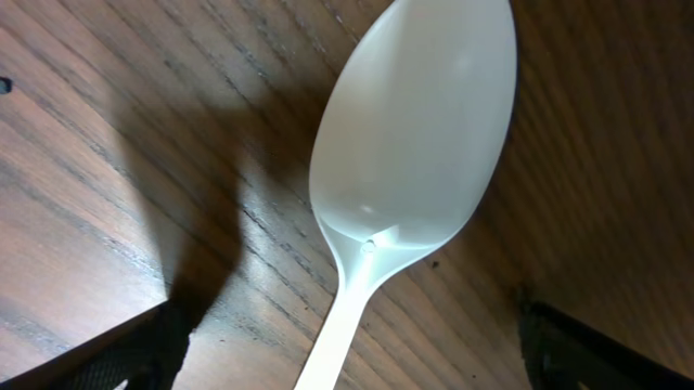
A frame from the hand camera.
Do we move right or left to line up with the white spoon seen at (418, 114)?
right
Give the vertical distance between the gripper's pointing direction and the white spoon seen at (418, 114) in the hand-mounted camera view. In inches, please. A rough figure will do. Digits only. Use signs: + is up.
2
